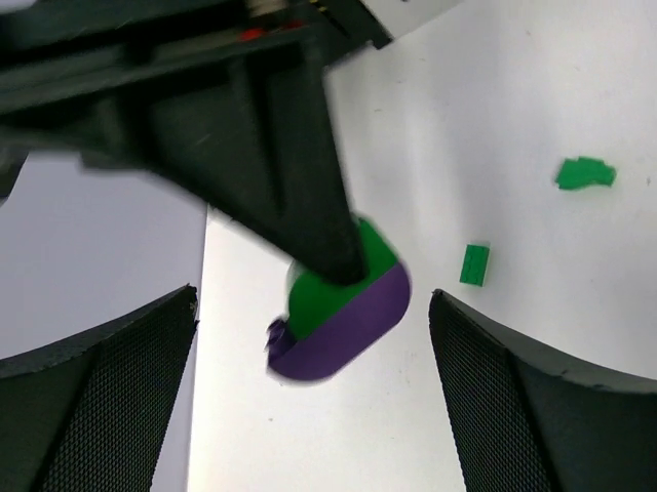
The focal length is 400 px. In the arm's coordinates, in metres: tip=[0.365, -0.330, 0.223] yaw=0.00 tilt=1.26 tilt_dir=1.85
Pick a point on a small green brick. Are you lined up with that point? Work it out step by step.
Small green brick: at (475, 261)
Going straight down, the gripper lands at: (311, 296)
Error right in the picture ~ -0.012 m (measured parallel to the ground, though from here the point appears right of the landing spot)
Error up in the picture ~ 0.054 m
Picture right, in the arm's axes = (cos(yaw), sin(yaw)) = (cos(0.00), sin(0.00)) = (1.000, 0.000)
Picture up, in the arm's axes = (-sin(yaw), cos(yaw)) = (0.000, 1.000)
Move = error right * picture right + error up * picture up = -0.012 * (1.000, 0.000) + 0.054 * (0.000, 1.000) = (-0.012, 0.054) m
New position = tip + move = (0.365, -0.330) + (-0.012, 0.054) = (0.353, -0.276) m
Distance to move = sqrt((-0.012)**2 + 0.054**2) = 0.055 m
Lined up (within 0.02 m)? 0.055 >= 0.02, so no
